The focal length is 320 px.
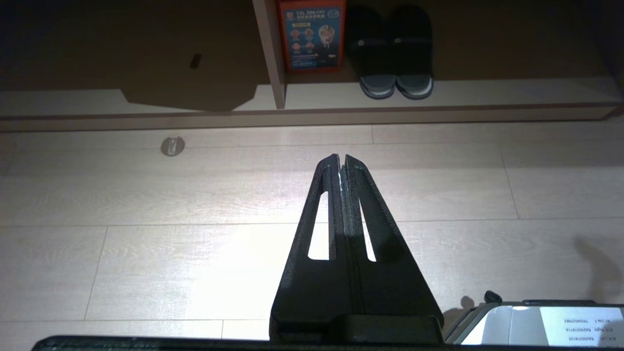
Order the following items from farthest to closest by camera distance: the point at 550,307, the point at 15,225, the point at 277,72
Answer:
the point at 15,225 > the point at 277,72 > the point at 550,307

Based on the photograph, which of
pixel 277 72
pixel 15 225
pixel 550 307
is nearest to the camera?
pixel 550 307

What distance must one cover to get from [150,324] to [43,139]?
1.845 feet

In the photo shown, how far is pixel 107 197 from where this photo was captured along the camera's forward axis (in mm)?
740

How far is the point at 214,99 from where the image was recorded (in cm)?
75.0

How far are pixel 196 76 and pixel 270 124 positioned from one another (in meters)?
0.215

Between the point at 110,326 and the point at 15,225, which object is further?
the point at 15,225

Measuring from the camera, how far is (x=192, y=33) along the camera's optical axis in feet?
2.712

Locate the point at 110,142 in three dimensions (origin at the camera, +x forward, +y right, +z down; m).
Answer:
(0.794, -0.512, -0.091)

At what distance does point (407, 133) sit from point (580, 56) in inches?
17.90

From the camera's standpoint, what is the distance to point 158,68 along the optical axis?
78.7cm

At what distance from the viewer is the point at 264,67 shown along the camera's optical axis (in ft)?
2.559

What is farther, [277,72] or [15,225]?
[15,225]

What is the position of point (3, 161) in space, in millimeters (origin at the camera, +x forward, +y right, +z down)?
(783, -772, -41)

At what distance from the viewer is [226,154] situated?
77.3 centimetres

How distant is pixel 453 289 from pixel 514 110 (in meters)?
0.440

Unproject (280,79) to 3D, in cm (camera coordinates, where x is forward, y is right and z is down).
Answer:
(65.8, -6.8, -20.6)

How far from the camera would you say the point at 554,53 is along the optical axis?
0.769m

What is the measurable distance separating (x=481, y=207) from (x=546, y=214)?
142 mm

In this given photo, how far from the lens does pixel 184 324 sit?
631 millimetres

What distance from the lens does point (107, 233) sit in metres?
0.707

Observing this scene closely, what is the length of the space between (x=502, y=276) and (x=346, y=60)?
0.593m

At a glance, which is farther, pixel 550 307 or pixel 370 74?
pixel 370 74
